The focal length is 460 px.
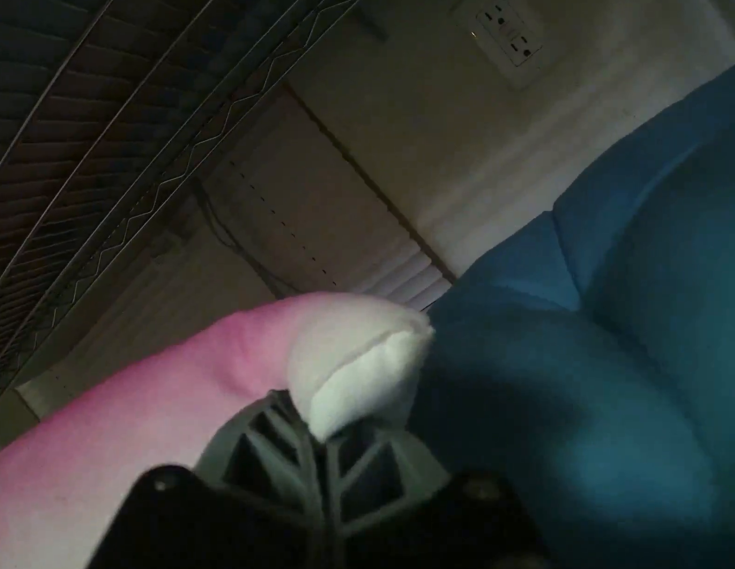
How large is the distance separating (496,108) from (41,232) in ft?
1.56

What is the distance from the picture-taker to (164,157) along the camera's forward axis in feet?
1.41

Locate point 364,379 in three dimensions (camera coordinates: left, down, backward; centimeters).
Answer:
(0.0, 2.2, -10.3)

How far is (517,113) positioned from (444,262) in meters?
0.18

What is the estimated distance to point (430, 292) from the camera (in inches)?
22.05

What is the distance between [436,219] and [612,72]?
0.24 m

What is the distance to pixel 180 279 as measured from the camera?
1.992 ft

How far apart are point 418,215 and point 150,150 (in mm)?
298

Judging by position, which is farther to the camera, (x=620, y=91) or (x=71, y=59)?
(x=620, y=91)

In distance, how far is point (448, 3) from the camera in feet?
1.50

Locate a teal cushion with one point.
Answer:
(698, 331)

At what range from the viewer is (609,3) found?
44.1 cm

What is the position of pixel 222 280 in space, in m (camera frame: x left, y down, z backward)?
(0.196, -0.006, -0.600)

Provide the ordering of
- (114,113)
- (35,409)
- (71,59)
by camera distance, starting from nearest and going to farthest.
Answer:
1. (71,59)
2. (114,113)
3. (35,409)

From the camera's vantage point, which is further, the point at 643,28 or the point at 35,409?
the point at 35,409

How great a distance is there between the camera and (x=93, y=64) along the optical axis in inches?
9.51

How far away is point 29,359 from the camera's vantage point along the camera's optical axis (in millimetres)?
625

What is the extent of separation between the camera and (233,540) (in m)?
0.06
